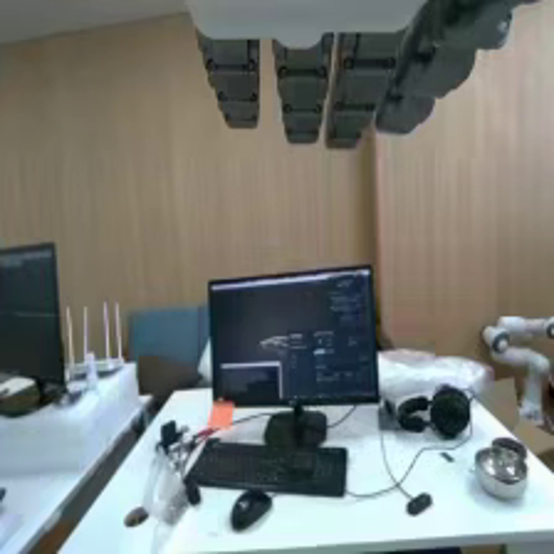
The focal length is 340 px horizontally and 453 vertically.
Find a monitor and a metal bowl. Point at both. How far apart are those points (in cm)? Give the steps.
Monitor: pixel (295, 335), depth ≈ 109.8 cm
Metal bowl: pixel (500, 468), depth ≈ 80.6 cm
Gap across the image ≈ 52.2 cm
Depth gap = 109.8 - 80.6 = 29.2 cm
Total distance = sqrt(gap across the image^2 + depth gap^2) = sqrt(52.2^2 + 29.2^2) = 59.8 cm
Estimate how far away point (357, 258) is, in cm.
281.8
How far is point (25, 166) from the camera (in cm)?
297.2
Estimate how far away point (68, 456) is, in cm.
106.9
